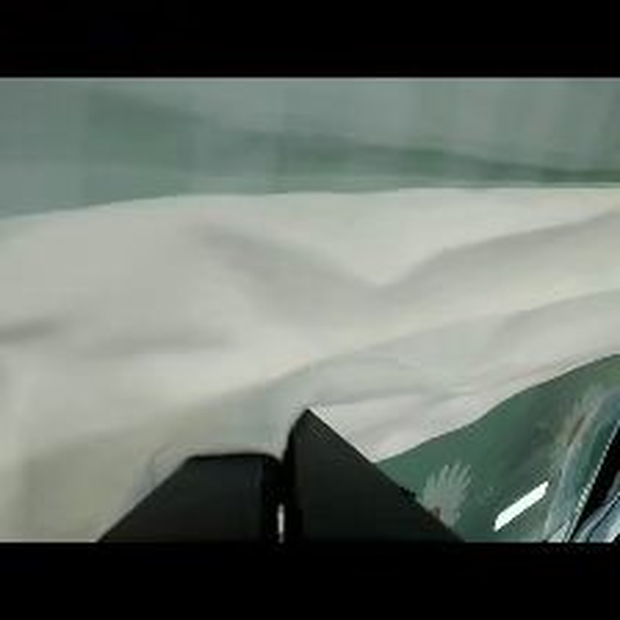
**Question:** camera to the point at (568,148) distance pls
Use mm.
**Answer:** 419

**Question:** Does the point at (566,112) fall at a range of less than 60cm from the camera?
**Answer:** yes

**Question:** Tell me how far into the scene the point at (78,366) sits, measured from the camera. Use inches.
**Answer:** 8.8

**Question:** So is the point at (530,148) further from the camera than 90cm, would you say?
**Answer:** no

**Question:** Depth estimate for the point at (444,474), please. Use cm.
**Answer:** 49.7

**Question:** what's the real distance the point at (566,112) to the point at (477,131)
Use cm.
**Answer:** 9.7

